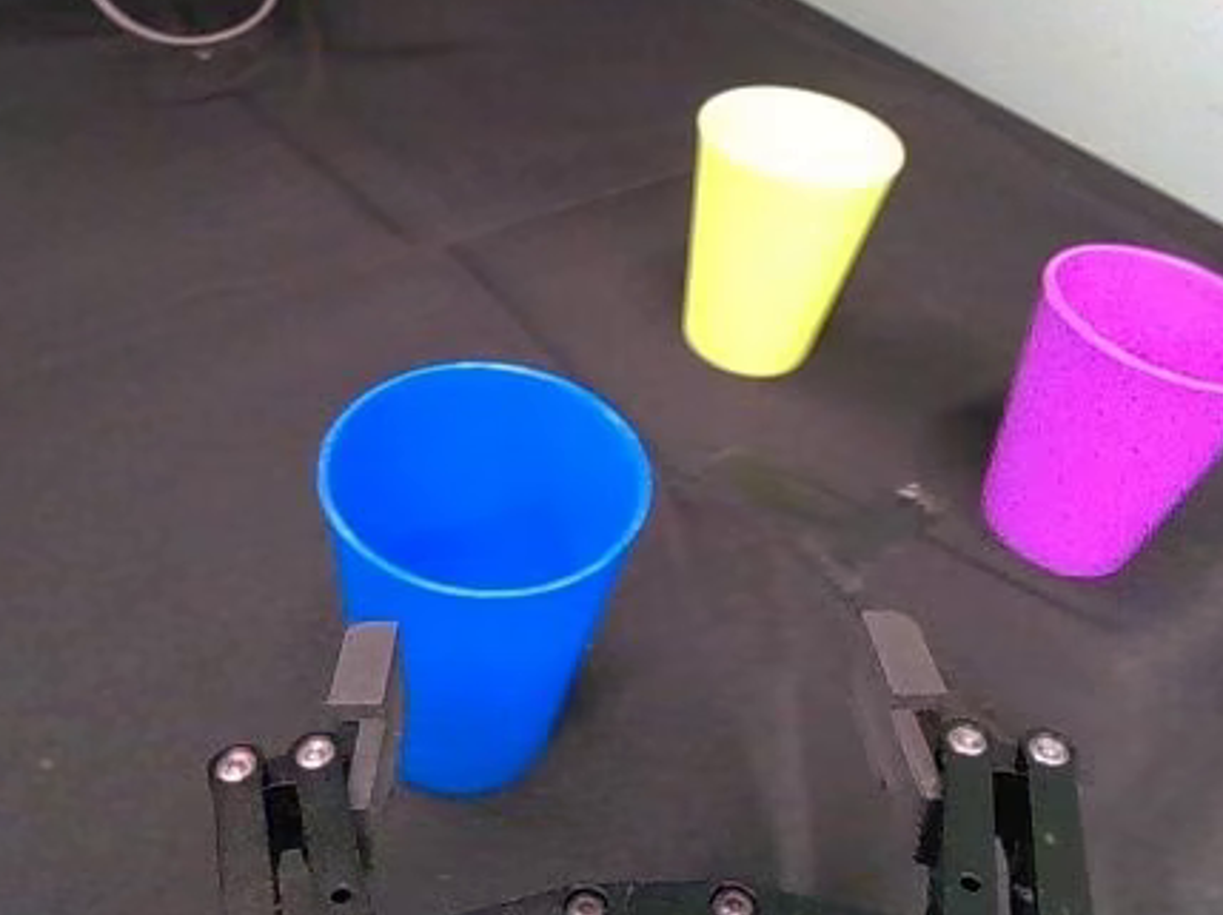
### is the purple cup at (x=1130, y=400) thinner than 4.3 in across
Yes

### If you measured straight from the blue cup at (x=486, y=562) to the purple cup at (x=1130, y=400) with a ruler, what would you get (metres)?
0.165

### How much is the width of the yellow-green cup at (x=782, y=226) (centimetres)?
5.6

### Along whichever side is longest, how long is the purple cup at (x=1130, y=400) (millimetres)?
94

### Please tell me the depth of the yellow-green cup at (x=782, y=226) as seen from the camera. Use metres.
0.336

